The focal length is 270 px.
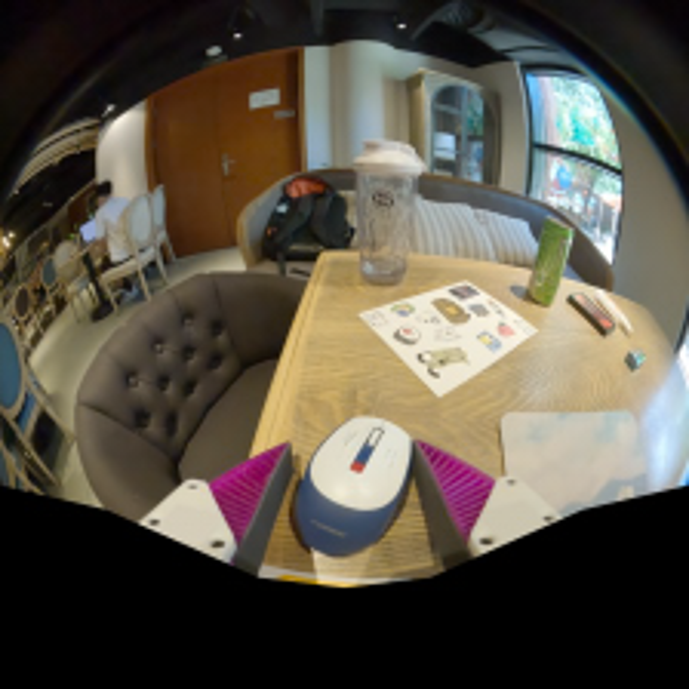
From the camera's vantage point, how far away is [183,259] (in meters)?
2.710

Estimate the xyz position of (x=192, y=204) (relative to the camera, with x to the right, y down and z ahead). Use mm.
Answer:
(-1807, -1646, 2480)

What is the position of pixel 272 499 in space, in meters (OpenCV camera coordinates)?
(-0.034, 0.074, 0.109)

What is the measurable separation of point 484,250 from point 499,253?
8.7 cm

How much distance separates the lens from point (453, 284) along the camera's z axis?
15.96 inches

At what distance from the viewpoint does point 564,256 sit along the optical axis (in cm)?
30.7

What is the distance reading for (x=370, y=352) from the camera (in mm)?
291

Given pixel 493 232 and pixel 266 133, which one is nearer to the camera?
pixel 493 232

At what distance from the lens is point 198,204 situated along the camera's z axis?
2.493 meters

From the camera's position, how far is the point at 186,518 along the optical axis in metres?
0.068

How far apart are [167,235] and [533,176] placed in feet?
13.338

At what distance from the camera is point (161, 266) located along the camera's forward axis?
2170mm

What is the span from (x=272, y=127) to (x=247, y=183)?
704 mm

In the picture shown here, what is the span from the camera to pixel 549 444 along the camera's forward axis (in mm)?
184

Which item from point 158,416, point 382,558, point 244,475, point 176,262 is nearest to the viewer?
point 244,475

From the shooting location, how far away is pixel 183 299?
51.2 cm

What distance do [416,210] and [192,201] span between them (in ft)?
9.007

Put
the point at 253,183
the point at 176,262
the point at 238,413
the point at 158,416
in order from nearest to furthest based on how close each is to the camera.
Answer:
the point at 158,416, the point at 238,413, the point at 253,183, the point at 176,262

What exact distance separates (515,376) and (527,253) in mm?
1062

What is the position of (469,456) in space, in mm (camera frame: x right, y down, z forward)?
(102, 93, 191)

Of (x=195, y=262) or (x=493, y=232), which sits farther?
(x=195, y=262)

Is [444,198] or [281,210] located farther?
[444,198]

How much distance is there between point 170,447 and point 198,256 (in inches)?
116.21
